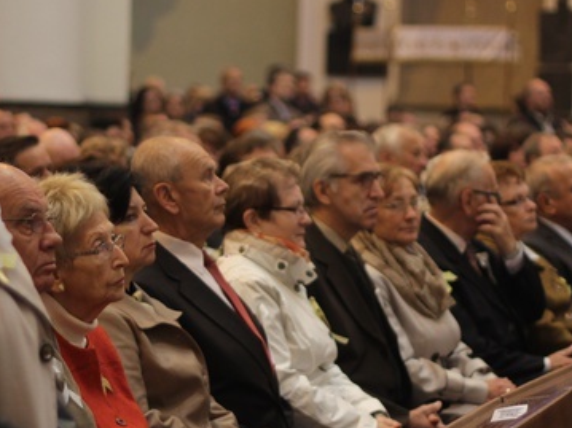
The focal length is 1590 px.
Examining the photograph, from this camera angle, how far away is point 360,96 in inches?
746

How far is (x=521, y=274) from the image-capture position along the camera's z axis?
20.1 feet

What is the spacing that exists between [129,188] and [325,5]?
50.2 feet

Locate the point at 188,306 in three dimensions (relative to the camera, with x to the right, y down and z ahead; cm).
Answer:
(-27, 25, 435)

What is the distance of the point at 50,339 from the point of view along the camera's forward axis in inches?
102

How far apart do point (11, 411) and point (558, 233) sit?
4.57m

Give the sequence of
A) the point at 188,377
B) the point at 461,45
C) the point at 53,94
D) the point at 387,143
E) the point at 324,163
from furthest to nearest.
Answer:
the point at 461,45, the point at 53,94, the point at 387,143, the point at 324,163, the point at 188,377

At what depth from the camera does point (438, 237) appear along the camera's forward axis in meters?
6.12

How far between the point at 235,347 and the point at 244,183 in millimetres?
751

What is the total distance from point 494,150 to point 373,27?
975 centimetres

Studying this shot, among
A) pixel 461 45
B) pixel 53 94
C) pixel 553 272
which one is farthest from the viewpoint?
pixel 461 45

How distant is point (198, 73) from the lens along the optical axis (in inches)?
784

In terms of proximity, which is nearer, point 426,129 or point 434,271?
point 434,271

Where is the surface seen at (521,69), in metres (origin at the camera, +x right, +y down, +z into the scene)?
(3.04, -1.87, 20.61)

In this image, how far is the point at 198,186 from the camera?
455cm

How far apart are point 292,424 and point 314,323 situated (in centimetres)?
35

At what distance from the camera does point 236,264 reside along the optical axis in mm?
4781

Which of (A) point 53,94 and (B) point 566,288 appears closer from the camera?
(B) point 566,288

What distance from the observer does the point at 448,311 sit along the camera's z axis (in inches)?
227

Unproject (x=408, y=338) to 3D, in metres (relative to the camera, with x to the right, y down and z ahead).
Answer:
(0.42, 0.43, 5.48)

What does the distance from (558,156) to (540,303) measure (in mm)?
871

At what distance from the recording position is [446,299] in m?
5.63

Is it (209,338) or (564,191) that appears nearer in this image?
(209,338)
